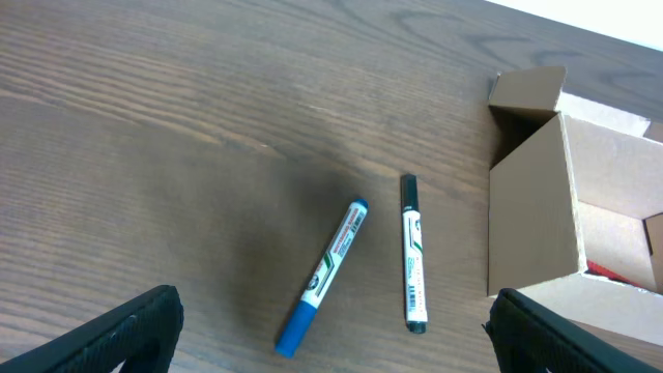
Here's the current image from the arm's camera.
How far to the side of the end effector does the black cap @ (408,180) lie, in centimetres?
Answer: right: 7.1
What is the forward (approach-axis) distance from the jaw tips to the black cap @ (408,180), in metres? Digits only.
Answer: 0.221
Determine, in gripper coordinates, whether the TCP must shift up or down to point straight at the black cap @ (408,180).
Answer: down
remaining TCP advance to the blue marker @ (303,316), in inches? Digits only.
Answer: 4.3
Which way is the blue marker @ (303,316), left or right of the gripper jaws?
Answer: left
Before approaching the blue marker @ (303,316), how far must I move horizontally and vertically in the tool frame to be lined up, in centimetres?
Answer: left: 2.2; down: 12.3
